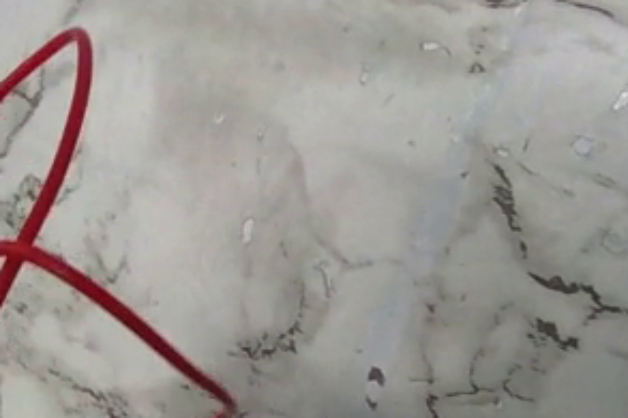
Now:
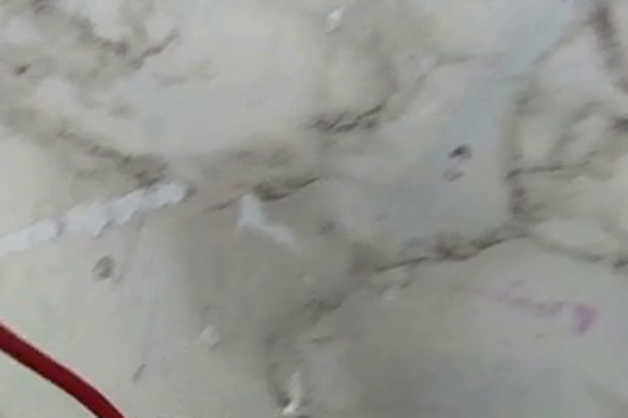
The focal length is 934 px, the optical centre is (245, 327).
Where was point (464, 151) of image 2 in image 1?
[377, 374]
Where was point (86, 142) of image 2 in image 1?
[69, 378]
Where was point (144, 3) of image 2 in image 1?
[100, 232]
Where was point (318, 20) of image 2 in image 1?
[234, 232]
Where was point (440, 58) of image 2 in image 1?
[344, 265]
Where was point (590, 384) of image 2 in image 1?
out of view
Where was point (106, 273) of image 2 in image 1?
out of view
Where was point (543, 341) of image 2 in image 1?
out of view
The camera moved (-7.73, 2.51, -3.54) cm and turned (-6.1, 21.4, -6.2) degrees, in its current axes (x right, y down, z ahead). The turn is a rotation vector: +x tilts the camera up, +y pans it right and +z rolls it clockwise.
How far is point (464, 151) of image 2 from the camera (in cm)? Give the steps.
In image 1: (377, 374)
Lens distortion: small
With the camera's turn undone = (377, 374) rotated by (6.1, -21.4, 6.2) degrees = (23, 268)
Parallax in x = 23 - 464 = -441 px
Pixels from centre = 23 - 245 = -222 px
Depth = (focal length · move right - pixels from centre · move ahead) / parallax = (934 · (-7.73) - (-222) · (-3.54)) / (-441) = (-7219.82 - 785.88) / (-441) = -8005.7 / (-441) = 18.2 cm
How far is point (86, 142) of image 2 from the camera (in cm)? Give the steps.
In image 1: (69, 378)
Lens distortion: small
With the camera's turn undone = (69, 378) rotated by (6.1, -21.4, 6.2) degrees = (-340, 234)
Parallax in x = -340 - 86 = -426 px
Pixels from centre = -340 - 245 = -585 px
Depth = (focal length · move right - pixels from centre · move ahead) / parallax = (934 · (-7.73) - (-585) · (-3.54)) / (-426) = (-7219.82 - 2070.9) / (-426) = -9290.72 / (-426) = 21.8 cm
